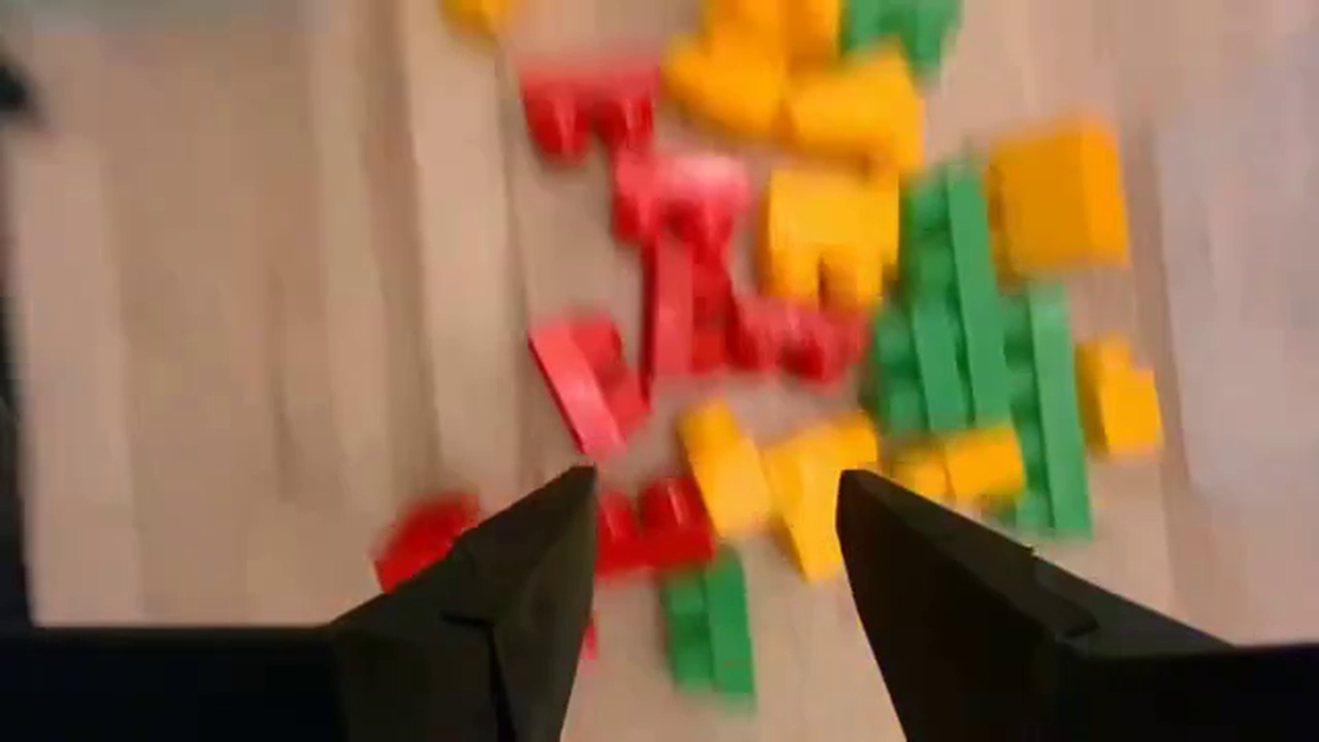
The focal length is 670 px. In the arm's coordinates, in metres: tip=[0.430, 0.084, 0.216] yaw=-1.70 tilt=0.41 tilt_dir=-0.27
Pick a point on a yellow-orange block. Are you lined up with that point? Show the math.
Yellow-orange block: pixel (722, 450)
Spot straight below the gripper: (656, 434)
Error right in the picture ≈ 0.028 m
Error up in the picture ≈ -0.006 m
Picture right, in the arm's axes = (cos(yaw), sin(yaw)) = (cos(-1.70), sin(-1.70)) = (-0.129, -0.992)
Picture up, in the arm's axes = (-sin(yaw), cos(yaw)) = (0.992, -0.129)
Move = error right × picture right + error up × picture up = 0.028 × (-0.129, -0.992) + (-0.006) × (0.992, -0.129) = (-0.010, -0.027) m
Target = tip + move = (0.430, 0.084) + (-0.010, -0.027) = (0.420, 0.057) m
Length of the move = √((-0.010)² + (-0.027)²) = 0.029 m
Lined up (within 0.02 m)? 0.029 ≥ 0.02, so no
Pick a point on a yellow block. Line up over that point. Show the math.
Yellow block: pixel (1056, 167)
Spot straight below the gripper: (656, 434)
Error right in the picture ≈ 0.183 m
Error up in the picture ≈ 0.124 m
Picture right, in the arm's axes = (cos(yaw), sin(yaw)) = (cos(-1.70), sin(-1.70)) = (-0.129, -0.992)
Picture up, in the arm's axes = (-sin(yaw), cos(yaw)) = (0.992, -0.129)
Move = error right × picture right + error up × picture up = 0.183 × (-0.129, -0.992) + 0.124 × (0.992, -0.129) = (0.099, -0.198) m
Target = tip + move = (0.430, 0.084) + (0.099, -0.198) = (0.529, -0.114) m
Length of the move = √(0.099² + (-0.198)²) = 0.221 m
Lined up before moving (within 0.02 m)? 0.221 ≥ 0.02, so no
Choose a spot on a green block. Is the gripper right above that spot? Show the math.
Green block: pixel (1045, 413)
Spot straight below the gripper: (656, 434)
Error right in the picture ≈ 0.190 m
Error up in the picture ≈ 0.011 m
Picture right, in the arm's axes = (cos(yaw), sin(yaw)) = (cos(-1.70), sin(-1.70)) = (-0.129, -0.992)
Picture up, in the arm's axes = (-sin(yaw), cos(yaw)) = (0.992, -0.129)
Move = error right × picture right + error up × picture up = 0.190 × (-0.129, -0.992) + 0.011 × (0.992, -0.129) = (-0.014, -0.190) m
Target = tip + move = (0.430, 0.084) + (-0.014, -0.190) = (0.416, -0.106) m
Length of the move = √((-0.014)² + (-0.190)²) = 0.191 m
Lined up (within 0.02 m)? 0.191 ≥ 0.02, so no
